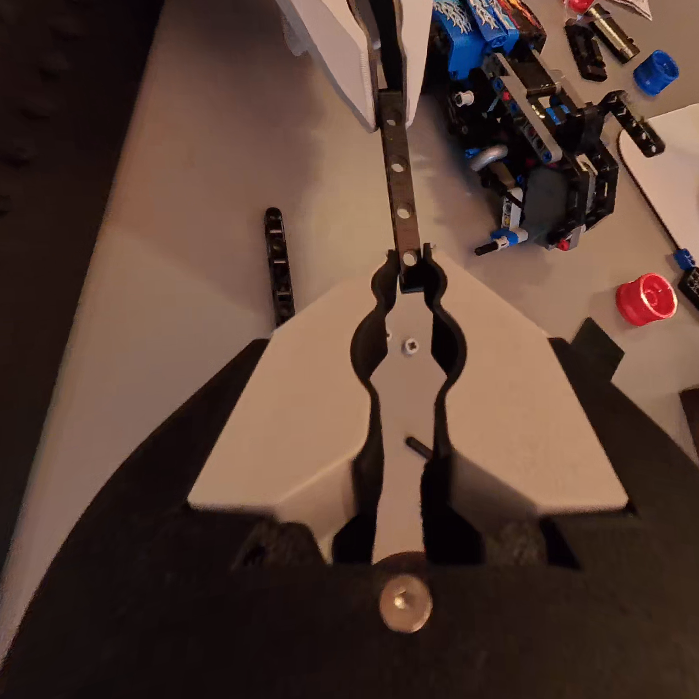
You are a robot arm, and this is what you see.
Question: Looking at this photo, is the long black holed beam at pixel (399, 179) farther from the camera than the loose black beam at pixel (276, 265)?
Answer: No.

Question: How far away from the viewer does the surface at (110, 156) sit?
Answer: Looks like 20.2 centimeters.

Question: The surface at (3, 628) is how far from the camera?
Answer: 17.0 centimeters from the camera.

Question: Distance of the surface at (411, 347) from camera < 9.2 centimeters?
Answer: No.

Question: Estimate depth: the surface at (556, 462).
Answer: Roughly 6.8 centimeters from the viewpoint.

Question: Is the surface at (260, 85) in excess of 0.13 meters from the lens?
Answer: Yes.

